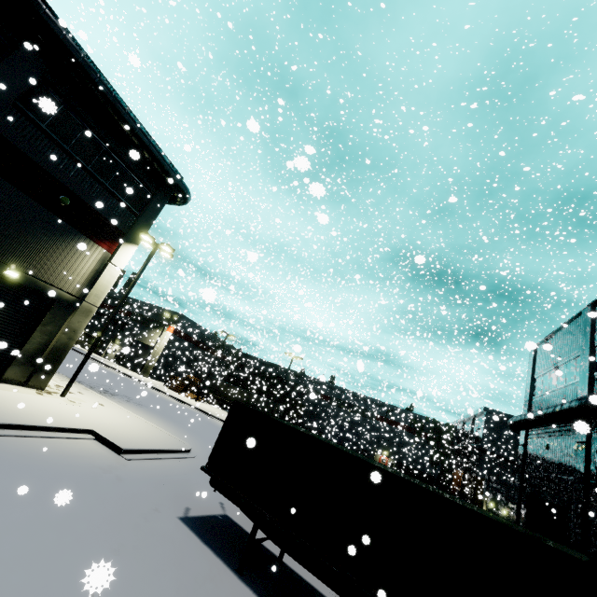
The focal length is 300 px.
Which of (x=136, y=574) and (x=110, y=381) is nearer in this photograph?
(x=136, y=574)

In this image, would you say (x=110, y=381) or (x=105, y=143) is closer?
(x=105, y=143)

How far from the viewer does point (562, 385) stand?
1812 cm

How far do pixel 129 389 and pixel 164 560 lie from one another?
2629 cm

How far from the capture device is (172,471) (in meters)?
12.5

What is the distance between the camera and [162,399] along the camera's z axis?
31.5 meters

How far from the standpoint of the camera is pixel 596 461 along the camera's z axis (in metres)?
13.4

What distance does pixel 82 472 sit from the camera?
932 cm

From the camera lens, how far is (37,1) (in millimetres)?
11398

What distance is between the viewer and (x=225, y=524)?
973cm

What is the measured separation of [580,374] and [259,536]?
17912 millimetres

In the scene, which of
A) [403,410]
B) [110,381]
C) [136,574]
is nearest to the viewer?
[136,574]

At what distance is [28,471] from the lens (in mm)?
8164

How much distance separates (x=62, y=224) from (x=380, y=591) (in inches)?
728

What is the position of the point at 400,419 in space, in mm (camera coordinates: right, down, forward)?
(18200, 21524, 53188)

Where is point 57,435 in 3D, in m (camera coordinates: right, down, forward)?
(-9.01, 5.10, 11.15)

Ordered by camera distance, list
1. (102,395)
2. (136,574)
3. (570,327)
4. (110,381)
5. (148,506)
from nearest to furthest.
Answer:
(136,574)
(148,506)
(570,327)
(102,395)
(110,381)

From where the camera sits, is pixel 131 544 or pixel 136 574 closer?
pixel 136 574

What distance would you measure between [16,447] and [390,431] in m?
53.7

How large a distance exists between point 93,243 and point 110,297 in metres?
46.3

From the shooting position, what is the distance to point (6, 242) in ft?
43.1

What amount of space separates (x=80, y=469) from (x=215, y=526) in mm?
4645

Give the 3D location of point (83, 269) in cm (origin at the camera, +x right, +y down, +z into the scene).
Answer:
(-1165, -159, 1617)
